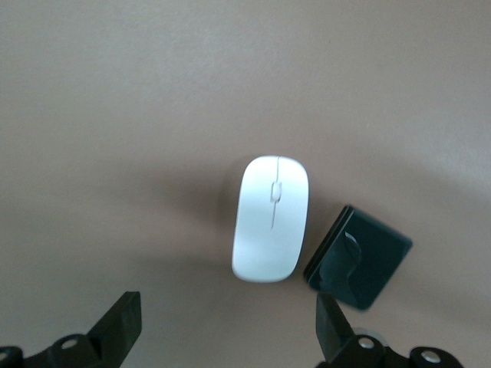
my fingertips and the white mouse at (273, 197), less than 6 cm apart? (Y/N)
N
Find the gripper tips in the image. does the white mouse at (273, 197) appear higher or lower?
higher
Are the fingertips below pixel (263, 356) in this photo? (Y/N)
N
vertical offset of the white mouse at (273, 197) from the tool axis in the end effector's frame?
up: 4.6 cm
